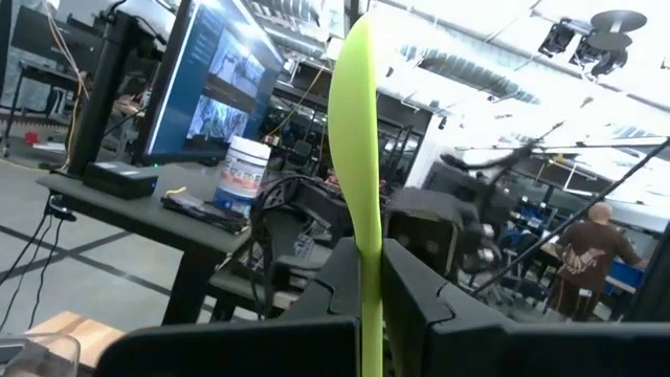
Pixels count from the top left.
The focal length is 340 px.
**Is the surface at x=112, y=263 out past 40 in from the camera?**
Yes.

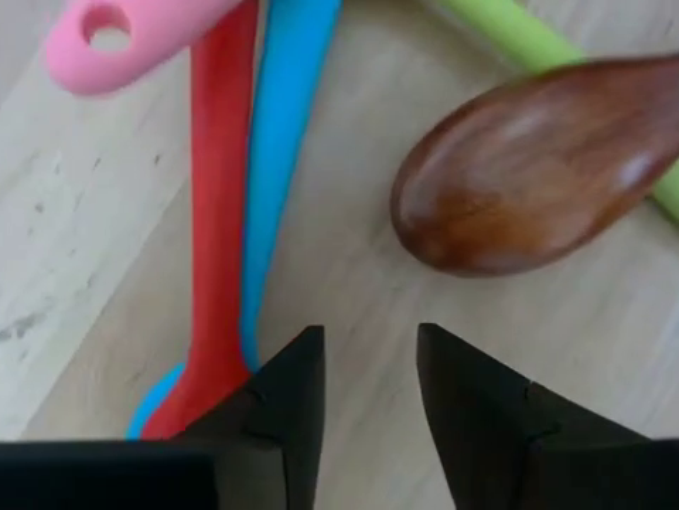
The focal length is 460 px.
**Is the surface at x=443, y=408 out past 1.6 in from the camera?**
Yes.

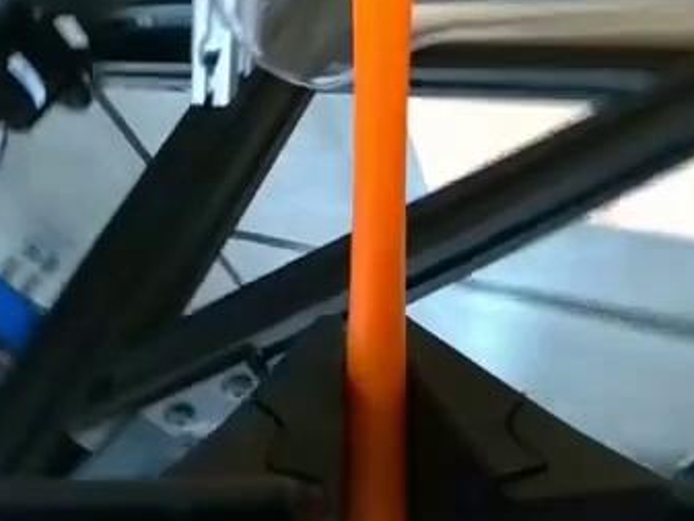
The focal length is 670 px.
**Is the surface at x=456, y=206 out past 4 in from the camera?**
Yes.

